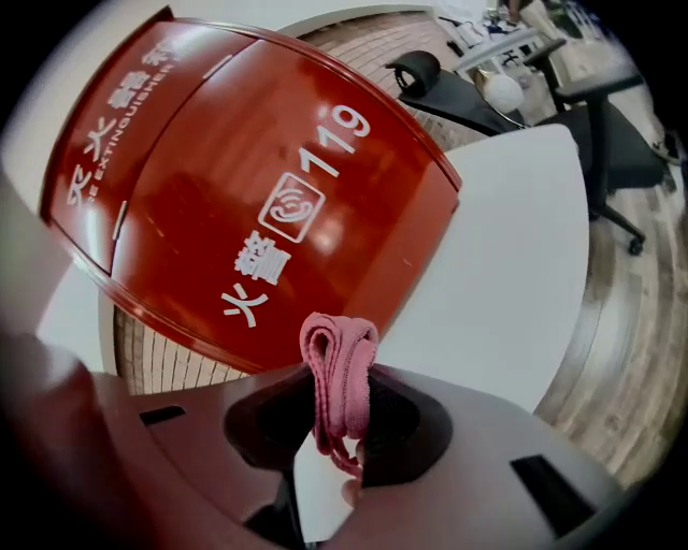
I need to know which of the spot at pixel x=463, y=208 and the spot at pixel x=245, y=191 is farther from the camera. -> The spot at pixel x=463, y=208, it's more distant.
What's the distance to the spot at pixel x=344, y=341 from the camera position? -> Somewhere near 8.8 cm.
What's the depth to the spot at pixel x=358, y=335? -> It's 9.1 cm away.
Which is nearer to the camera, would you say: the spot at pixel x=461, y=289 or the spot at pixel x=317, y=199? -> I'd say the spot at pixel x=317, y=199.
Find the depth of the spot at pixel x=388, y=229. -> Around 14.7 cm.
